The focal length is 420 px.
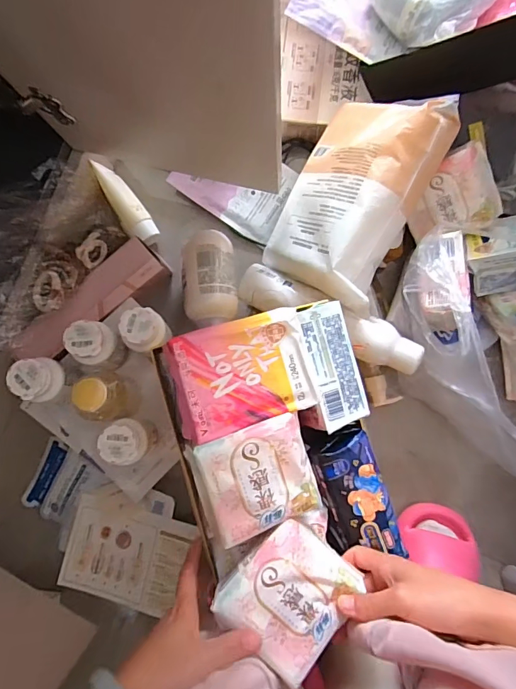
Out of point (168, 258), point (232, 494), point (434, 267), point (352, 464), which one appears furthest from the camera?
point (168, 258)

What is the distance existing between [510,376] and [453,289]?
0.744ft

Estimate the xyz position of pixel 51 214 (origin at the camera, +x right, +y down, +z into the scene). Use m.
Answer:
(-0.277, -0.175, 0.570)

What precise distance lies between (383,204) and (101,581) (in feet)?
2.00

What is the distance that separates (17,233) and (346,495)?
0.51 meters

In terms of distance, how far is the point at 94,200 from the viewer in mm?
604

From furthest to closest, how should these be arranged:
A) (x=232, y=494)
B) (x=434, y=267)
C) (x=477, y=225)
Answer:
(x=477, y=225)
(x=434, y=267)
(x=232, y=494)

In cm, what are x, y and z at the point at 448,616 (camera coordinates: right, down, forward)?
(14.6, 20.8, 32.4)

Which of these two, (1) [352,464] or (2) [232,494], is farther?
(1) [352,464]

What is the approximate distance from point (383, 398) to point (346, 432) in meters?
0.19

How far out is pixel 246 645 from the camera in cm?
35.1

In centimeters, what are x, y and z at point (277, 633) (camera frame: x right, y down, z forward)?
(1.7, 24.8, 36.4)

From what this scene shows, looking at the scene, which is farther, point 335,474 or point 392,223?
point 392,223

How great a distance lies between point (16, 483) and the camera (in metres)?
0.67

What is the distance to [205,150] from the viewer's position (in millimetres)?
635

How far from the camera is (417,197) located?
1.664 feet

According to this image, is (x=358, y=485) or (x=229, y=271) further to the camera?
(x=229, y=271)

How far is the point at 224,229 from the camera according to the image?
0.65m

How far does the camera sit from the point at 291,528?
1.249ft

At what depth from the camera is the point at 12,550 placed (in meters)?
0.66

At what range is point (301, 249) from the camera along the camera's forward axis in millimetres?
535

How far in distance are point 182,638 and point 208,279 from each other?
389mm

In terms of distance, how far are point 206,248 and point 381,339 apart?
0.842ft
